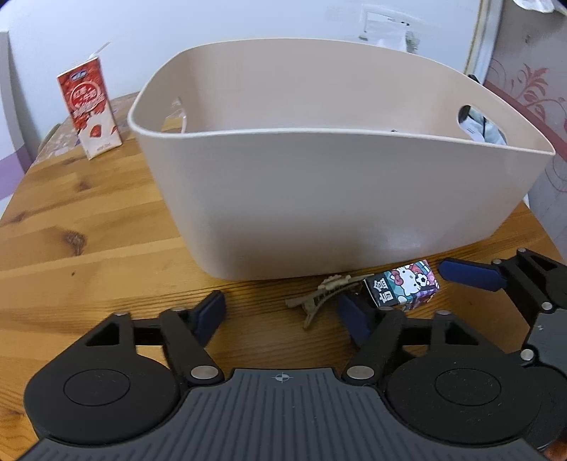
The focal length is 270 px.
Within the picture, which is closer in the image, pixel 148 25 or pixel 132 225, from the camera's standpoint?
pixel 132 225

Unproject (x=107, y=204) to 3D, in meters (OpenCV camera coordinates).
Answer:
(-0.179, -0.028, 0.225)

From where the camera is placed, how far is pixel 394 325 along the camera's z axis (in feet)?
0.279

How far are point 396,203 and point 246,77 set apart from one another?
0.206 metres

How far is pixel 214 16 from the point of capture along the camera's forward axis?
14.60 inches

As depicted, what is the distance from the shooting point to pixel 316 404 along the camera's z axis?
0.164ft

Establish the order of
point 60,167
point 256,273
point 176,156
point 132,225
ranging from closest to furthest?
point 176,156 → point 256,273 → point 132,225 → point 60,167

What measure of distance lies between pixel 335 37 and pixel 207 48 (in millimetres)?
408

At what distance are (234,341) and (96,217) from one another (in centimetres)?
18.6

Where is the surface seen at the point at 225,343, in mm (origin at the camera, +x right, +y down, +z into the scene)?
(-36, 69, 151)

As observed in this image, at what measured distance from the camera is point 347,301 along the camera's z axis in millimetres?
127

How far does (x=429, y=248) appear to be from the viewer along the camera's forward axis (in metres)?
0.167

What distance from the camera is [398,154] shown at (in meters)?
0.089

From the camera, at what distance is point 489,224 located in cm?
16.3

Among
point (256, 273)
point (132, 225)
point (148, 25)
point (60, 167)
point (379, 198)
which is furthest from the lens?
point (148, 25)

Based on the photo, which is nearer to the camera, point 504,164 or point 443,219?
point 504,164

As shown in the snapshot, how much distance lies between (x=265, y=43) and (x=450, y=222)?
226 millimetres

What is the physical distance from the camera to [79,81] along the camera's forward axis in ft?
0.663

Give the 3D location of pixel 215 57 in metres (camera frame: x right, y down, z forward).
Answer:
(-0.065, -0.168, 0.208)

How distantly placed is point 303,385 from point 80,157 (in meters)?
0.401

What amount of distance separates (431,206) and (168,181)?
12.6 cm

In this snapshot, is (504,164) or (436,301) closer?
(504,164)

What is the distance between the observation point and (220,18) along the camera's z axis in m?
0.378
